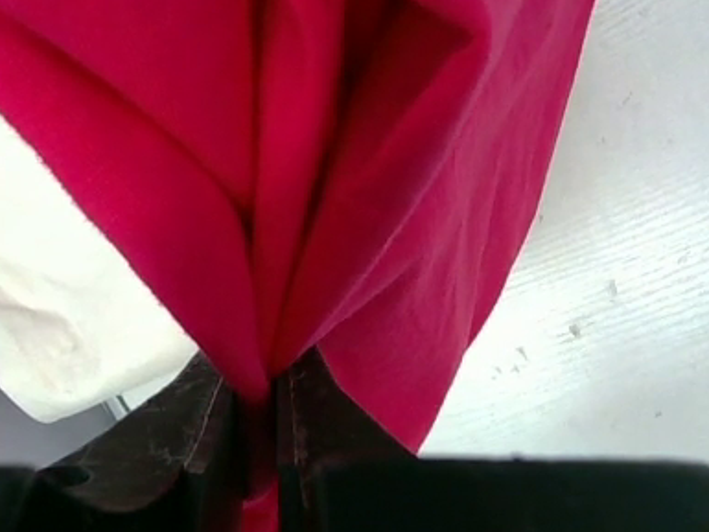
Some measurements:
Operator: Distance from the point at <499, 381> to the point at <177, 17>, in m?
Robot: Straight line: 0.334 m.
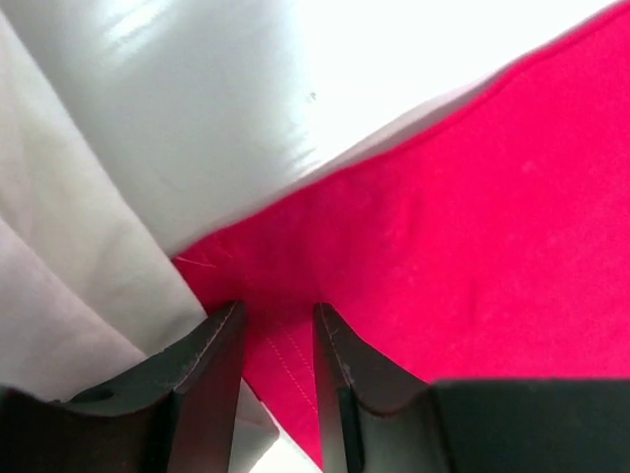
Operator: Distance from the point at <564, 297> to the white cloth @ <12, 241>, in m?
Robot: Straight line: 0.184 m.
